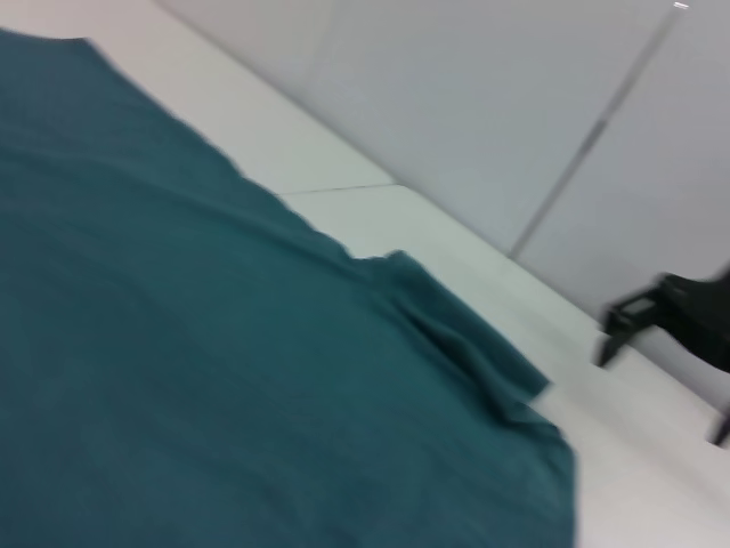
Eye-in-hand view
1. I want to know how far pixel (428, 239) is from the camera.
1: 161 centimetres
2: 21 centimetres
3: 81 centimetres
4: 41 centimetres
3
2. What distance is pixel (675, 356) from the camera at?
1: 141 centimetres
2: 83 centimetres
2
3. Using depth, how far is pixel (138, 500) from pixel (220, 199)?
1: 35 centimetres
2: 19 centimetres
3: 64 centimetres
1
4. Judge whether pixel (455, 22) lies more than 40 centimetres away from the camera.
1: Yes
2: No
1
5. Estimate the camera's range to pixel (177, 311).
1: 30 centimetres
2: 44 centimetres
2
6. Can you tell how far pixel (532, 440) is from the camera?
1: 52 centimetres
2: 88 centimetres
1
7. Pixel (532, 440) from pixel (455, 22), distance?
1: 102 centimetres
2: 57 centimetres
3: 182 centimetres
2
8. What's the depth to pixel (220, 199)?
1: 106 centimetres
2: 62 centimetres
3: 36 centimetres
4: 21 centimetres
2
